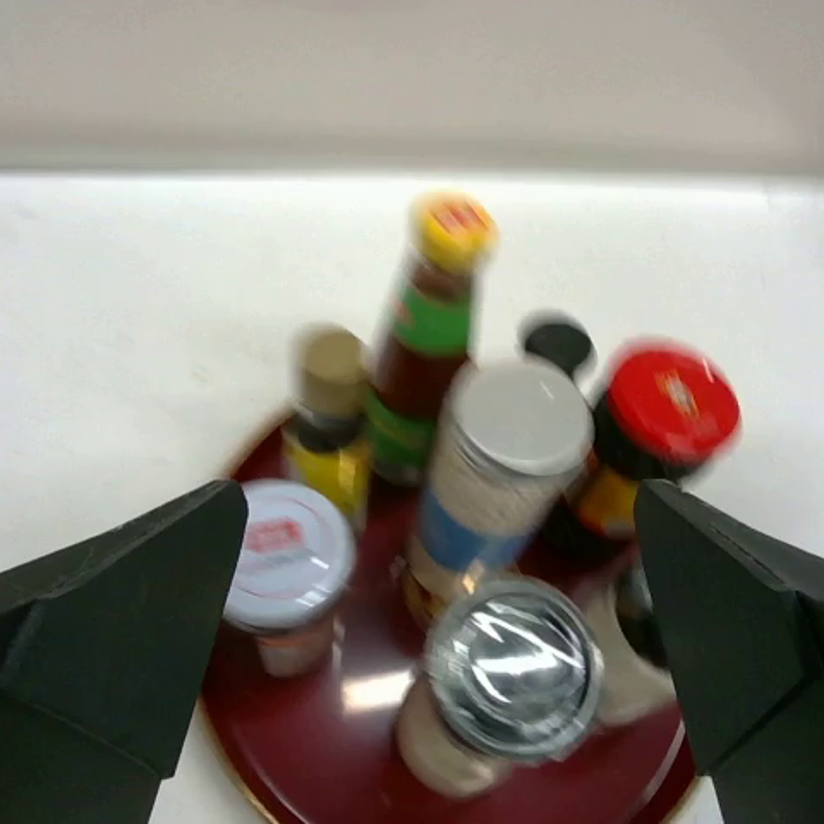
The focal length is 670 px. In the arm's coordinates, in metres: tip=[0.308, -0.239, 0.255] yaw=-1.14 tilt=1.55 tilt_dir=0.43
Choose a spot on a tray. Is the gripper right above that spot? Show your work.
Tray: pixel (308, 747)
Going straight down, the gripper lands at: (341, 743)
Error right in the picture ≈ -0.016 m
Error up in the picture ≈ -0.002 m
Picture right, in the arm's axes = (cos(yaw), sin(yaw)) = (cos(-1.14), sin(-1.14)) = (0.418, -0.909)
Picture up, in the arm's axes = (-sin(yaw), cos(yaw)) = (0.909, 0.418)
Move = error right * picture right + error up * picture up = -0.016 * (0.418, -0.909) + (-0.002) * (0.909, 0.418) = (-0.009, 0.014) m
New position = tip + move = (0.308, -0.239) + (-0.009, 0.014) = (0.299, -0.225) m
Length of the move = sqrt((-0.009)^2 + 0.014^2) = 0.017 m
Lined up (within 0.02 m)? 0.017 < 0.02, so yes
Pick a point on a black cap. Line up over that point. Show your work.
Black cap: pixel (557, 339)
Going straight down, the gripper lands at: (341, 743)
Error right in the picture ≈ 0.086 m
Error up in the picture ≈ 0.182 m
Picture right, in the arm's axes = (cos(yaw), sin(yaw)) = (cos(-1.14), sin(-1.14)) = (0.418, -0.909)
Picture up, in the arm's axes = (-sin(yaw), cos(yaw)) = (0.909, 0.418)
Move = error right * picture right + error up * picture up = 0.086 * (0.418, -0.909) + 0.182 * (0.909, 0.418) = (0.201, -0.002) m
New position = tip + move = (0.308, -0.239) + (0.201, -0.002) = (0.509, -0.241) m
Length of the move = sqrt(0.201^2 + (-0.002)^2) = 0.201 m
Lined up before moving (within 0.02 m)? 0.201 >= 0.02, so no
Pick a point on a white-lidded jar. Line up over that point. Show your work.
White-lidded jar: pixel (296, 558)
Going straight down, the gripper lands at: (341, 743)
Error right in the picture ≈ -0.033 m
Error up in the picture ≈ 0.048 m
Picture right, in the arm's axes = (cos(yaw), sin(yaw)) = (cos(-1.14), sin(-1.14)) = (0.418, -0.909)
Picture up, in the arm's axes = (-sin(yaw), cos(yaw)) = (0.909, 0.418)
Move = error right * picture right + error up * picture up = -0.033 * (0.418, -0.909) + 0.048 * (0.909, 0.418) = (0.030, 0.050) m
New position = tip + move = (0.308, -0.239) + (0.030, 0.050) = (0.338, -0.189) m
Length of the move = sqrt(0.030^2 + 0.050^2) = 0.058 m
Lined up before moving (within 0.02 m)? 0.058 >= 0.02, so no
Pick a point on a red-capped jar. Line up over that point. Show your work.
Red-capped jar: pixel (666, 412)
Going straight down, the gripper lands at: (341, 743)
Error right in the picture ≈ 0.124 m
Error up in the picture ≈ 0.116 m
Picture right, in the arm's axes = (cos(yaw), sin(yaw)) = (cos(-1.14), sin(-1.14)) = (0.418, -0.909)
Picture up, in the arm's axes = (-sin(yaw), cos(yaw)) = (0.909, 0.418)
Move = error right * picture right + error up * picture up = 0.124 * (0.418, -0.909) + 0.116 * (0.909, 0.418) = (0.157, -0.064) m
New position = tip + move = (0.308, -0.239) + (0.157, -0.064) = (0.465, -0.303) m
Length of the move = sqrt(0.157^2 + (-0.064)^2) = 0.170 m
Lined up before moving (within 0.02 m)? 0.170 >= 0.02, so no
